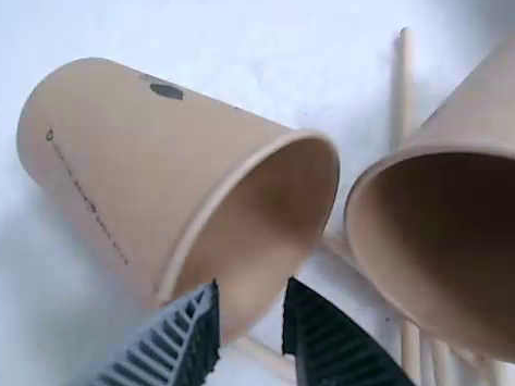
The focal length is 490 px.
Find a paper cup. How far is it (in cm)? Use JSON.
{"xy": [188, 190], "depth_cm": 10.2}
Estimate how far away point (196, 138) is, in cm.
11.1
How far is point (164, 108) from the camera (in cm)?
12.4
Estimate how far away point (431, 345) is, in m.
0.15
